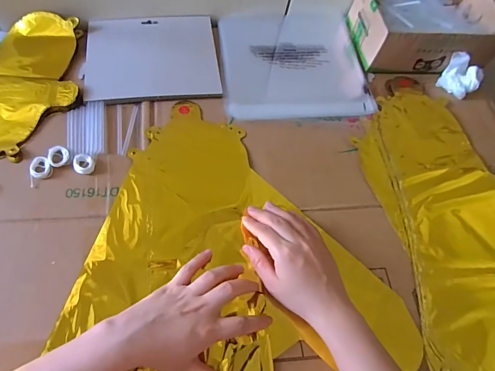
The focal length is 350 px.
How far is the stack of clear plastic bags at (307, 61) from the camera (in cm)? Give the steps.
Endpoints: (222, 69), (362, 69)
Actual span: about 21.2 cm
Span in the image = 362 - 222 = 140 px
Depth = focal length * actual span / span in the image = 350 * 21.2 / 140 = 53.0 cm
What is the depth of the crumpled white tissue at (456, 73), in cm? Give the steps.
Endpoints: (469, 55), (446, 93)
Actual span: about 6.3 cm
Span in the image = sqrt((469 - 446)^2 + (93 - 55)^2) = 44 px
Depth = focal length * actual span / span in the image = 350 * 6.3 / 44 = 50.1 cm
